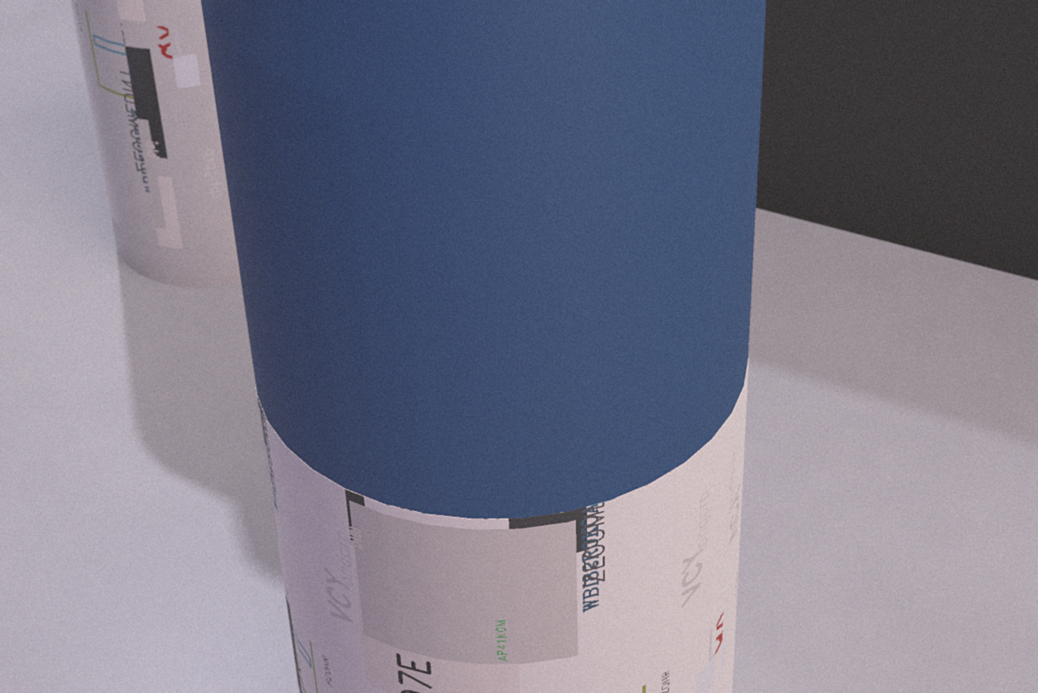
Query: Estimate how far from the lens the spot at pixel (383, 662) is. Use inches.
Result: 14.3 inches or so.
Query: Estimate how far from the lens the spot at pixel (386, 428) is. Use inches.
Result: 12.8 inches or so.
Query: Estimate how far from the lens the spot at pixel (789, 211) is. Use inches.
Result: 26.2 inches or so.
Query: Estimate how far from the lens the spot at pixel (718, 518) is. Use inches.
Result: 14.3 inches or so.
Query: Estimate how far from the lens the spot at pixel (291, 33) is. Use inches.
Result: 11.5 inches or so.
